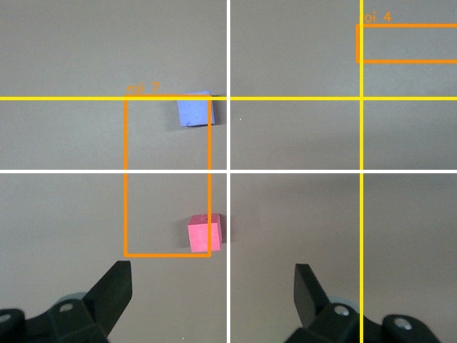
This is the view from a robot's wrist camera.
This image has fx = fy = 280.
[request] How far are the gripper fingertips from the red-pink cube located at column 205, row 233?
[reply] 39.6 cm
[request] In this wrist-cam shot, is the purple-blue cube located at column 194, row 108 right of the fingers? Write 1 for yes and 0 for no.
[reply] 0
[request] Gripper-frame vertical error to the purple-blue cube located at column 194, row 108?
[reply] up: 15.3 cm
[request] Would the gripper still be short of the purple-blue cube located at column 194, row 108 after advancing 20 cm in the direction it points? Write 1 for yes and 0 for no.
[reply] 1
